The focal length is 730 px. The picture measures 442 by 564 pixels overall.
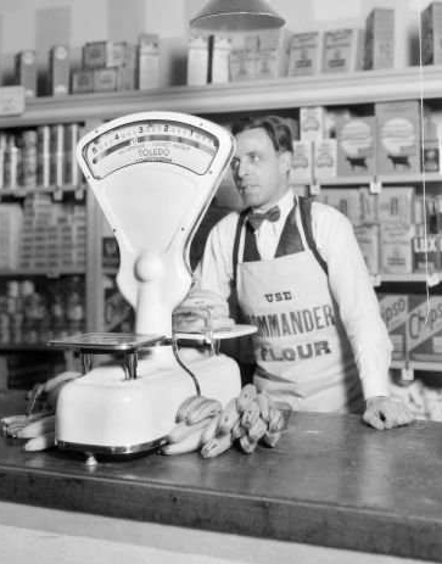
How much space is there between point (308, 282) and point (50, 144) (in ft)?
7.26

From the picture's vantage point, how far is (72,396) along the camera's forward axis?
1121 millimetres

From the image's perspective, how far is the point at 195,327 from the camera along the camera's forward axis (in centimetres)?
138

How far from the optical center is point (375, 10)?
10.8 feet

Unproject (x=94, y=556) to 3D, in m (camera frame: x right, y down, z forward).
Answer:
(-0.19, 0.42, 1.11)

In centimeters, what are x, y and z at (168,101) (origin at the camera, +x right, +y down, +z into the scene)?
(-26, -90, 363)

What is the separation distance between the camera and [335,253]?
2.14 m

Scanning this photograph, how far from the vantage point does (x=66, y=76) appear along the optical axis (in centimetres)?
393

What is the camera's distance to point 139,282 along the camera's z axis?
1.30 m

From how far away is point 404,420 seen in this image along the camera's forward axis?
1.37 meters

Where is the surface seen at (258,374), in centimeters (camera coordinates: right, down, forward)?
(12, 30, 237)

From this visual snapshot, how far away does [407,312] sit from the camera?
129 inches

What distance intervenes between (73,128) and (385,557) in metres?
3.30

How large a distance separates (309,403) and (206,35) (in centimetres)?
211

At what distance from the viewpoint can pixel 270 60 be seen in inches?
135

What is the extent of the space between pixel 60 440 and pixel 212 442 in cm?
24

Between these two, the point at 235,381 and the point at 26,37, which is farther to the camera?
the point at 26,37

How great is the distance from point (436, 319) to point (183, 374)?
224 centimetres

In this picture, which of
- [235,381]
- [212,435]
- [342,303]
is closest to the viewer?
[212,435]

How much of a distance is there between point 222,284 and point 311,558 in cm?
146

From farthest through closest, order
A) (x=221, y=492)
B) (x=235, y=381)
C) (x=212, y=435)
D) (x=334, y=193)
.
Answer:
(x=334, y=193) → (x=235, y=381) → (x=212, y=435) → (x=221, y=492)

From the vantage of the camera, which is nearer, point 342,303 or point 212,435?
point 212,435

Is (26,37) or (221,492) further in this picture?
(26,37)
